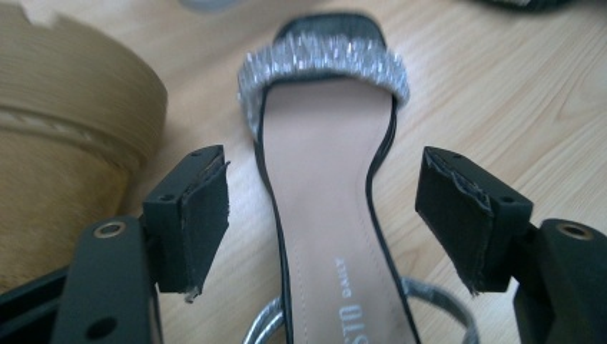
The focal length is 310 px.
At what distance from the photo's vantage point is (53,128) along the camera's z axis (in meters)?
0.110

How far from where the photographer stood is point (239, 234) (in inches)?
6.91

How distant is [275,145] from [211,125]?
48 millimetres

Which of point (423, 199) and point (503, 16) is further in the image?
point (503, 16)

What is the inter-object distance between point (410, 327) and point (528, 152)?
0.154 meters

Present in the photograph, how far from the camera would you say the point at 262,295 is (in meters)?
0.167

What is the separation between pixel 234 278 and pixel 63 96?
4.47 inches

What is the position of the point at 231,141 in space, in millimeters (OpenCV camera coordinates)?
(-44, -19, 192)

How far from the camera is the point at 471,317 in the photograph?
166 millimetres

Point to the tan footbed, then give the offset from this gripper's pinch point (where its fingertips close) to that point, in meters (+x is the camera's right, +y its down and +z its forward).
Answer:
(322, 237), offset (0.004, 0.035, 0.035)

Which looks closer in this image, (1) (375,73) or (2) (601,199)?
(1) (375,73)

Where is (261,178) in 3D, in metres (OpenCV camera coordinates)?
(-0.025, 0.004, 0.186)

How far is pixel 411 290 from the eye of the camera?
0.436 feet

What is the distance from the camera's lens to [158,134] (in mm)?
157

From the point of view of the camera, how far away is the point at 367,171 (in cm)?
16.7

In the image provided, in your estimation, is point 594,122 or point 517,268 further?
point 594,122

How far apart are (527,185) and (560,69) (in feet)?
0.328

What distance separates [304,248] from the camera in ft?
0.456
